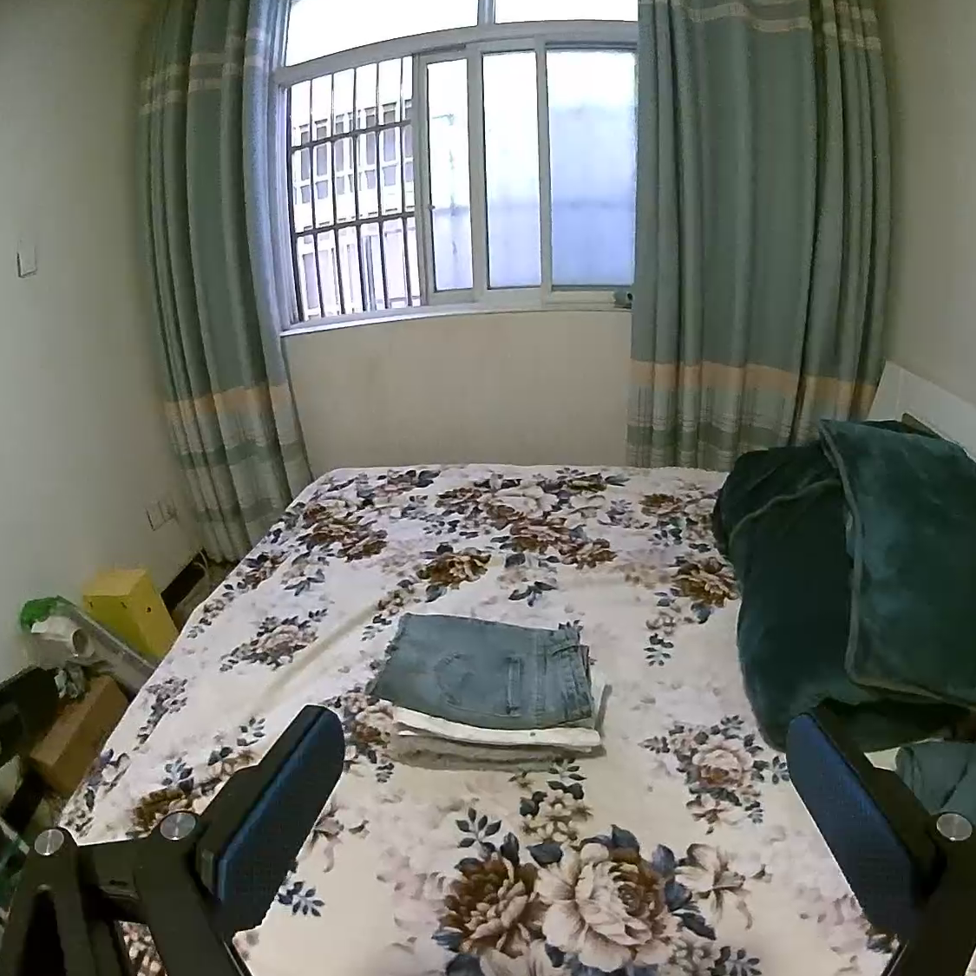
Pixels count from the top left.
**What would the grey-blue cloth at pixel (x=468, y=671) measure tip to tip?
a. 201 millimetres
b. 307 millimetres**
b

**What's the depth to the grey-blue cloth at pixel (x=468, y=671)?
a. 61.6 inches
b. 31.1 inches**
b

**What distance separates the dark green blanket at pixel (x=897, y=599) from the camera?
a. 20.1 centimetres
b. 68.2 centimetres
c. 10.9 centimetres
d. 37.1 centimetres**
b

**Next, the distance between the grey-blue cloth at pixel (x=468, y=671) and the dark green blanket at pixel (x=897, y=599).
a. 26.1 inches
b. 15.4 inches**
a

